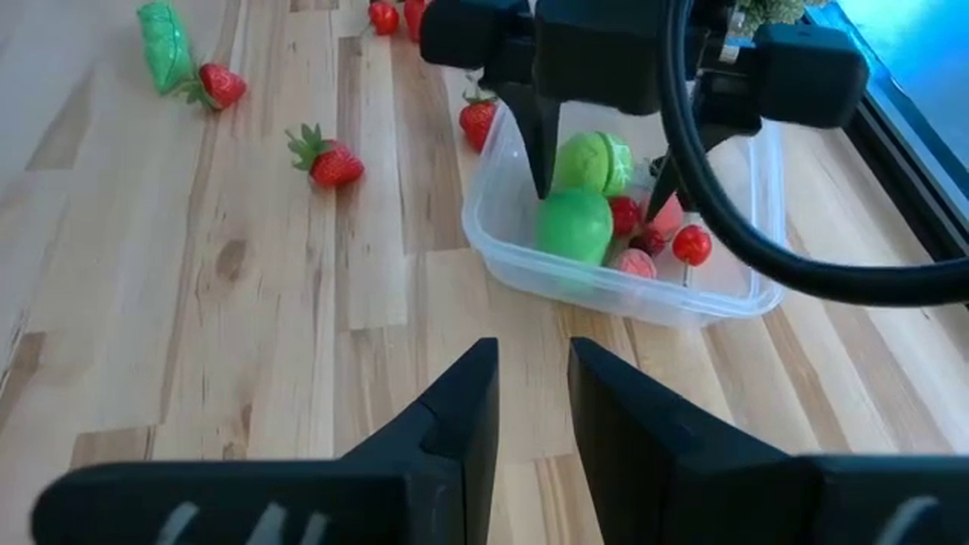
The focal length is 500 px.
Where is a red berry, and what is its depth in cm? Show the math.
Position in the image: (627, 212)
Edge pixels: (626, 197), (626, 235)
Apparent size = 235 - 197 = 38 px
Real size ≈ 2.5 cm
Depth = focal length × real size / apparent size = 500 × 2.5 / 38 = 32.9 cm
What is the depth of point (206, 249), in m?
0.30
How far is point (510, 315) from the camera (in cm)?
29.9
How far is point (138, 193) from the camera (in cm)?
32.1
